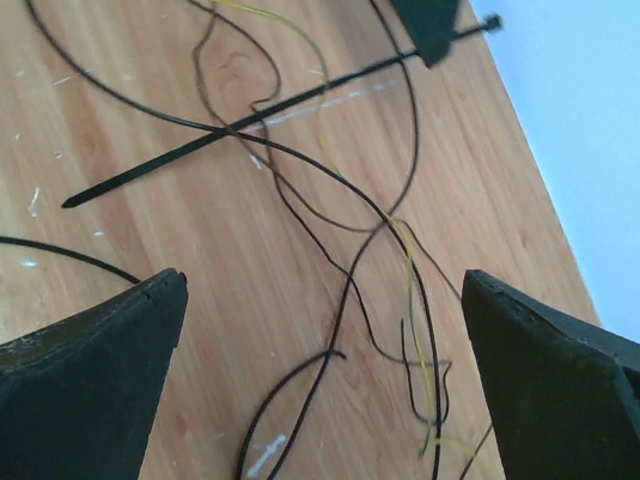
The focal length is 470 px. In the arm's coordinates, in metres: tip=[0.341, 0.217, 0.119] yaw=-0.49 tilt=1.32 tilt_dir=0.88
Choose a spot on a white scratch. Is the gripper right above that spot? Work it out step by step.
White scratch: pixel (253, 473)
Going straight down, the gripper lands at: (183, 321)
Error right in the picture ≈ 0.043 m
Error up in the picture ≈ -0.068 m
Picture right, in the arm's axes = (cos(yaw), sin(yaw)) = (cos(-0.49), sin(-0.49)) = (0.882, -0.471)
Picture up, in the arm's axes = (-sin(yaw), cos(yaw)) = (0.471, 0.882)
Move = error right · picture right + error up · picture up = 0.043 · (0.882, -0.471) + (-0.068) · (0.471, 0.882) = (0.006, -0.080) m
Goal = tip + move = (0.341, 0.217) + (0.006, -0.080) = (0.347, 0.137) m
Distance to move = √(0.006² + (-0.080)²) = 0.080 m
Lined up (within 0.02 m)? 0.080 ≥ 0.02, so no
